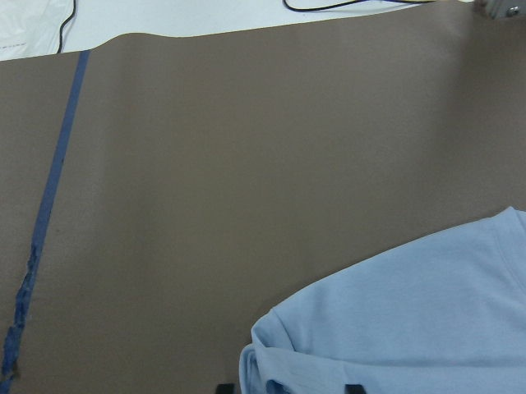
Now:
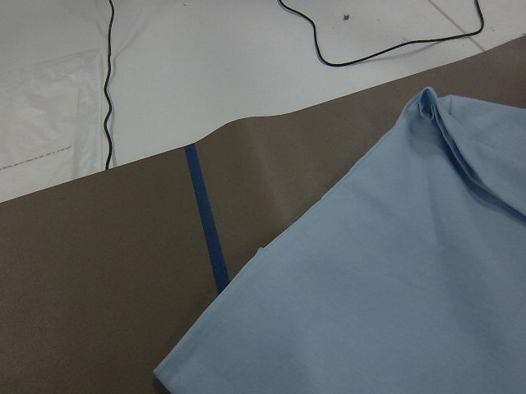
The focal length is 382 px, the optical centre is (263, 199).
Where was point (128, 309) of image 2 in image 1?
out of view
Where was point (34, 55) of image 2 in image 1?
out of view
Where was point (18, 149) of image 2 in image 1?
out of view
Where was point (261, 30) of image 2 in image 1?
out of view
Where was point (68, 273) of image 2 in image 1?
out of view
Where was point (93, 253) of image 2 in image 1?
out of view
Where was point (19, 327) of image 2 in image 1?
out of view
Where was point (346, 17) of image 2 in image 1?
out of view
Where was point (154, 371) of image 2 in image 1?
out of view
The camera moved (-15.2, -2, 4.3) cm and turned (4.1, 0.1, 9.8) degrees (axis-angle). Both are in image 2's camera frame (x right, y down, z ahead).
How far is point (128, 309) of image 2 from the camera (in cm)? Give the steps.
In image 1: out of view, so can't triangulate
Depth by eye ≈ 27.2 cm
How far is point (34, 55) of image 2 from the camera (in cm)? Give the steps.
In image 1: out of view, so can't triangulate
Depth by eye ≈ 66.8 cm
